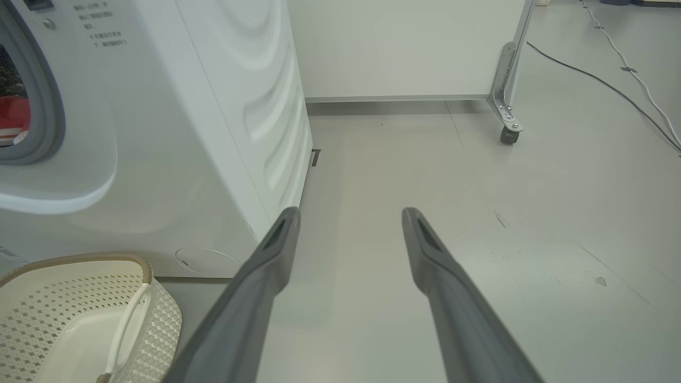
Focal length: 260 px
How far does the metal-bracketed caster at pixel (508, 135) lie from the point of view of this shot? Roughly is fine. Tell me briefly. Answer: 0.73 m, roughly.
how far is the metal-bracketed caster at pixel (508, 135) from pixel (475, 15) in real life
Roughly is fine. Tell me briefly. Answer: Around 0.33 m, point to point.
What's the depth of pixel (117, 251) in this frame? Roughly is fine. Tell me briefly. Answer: Estimated at 0.44 m.
